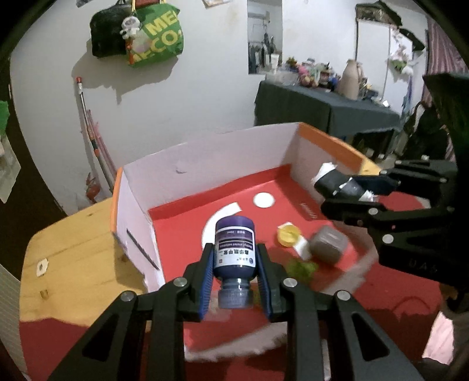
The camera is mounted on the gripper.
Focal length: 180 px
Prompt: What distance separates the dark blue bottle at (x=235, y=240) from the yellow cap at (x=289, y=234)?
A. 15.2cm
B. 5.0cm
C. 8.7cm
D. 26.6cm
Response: A.

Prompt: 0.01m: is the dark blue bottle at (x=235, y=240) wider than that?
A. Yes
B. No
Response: A.

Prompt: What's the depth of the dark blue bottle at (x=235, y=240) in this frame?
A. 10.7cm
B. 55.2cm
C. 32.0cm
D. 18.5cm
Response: A.

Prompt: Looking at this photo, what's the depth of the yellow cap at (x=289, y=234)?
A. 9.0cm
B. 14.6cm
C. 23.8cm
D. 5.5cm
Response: C.

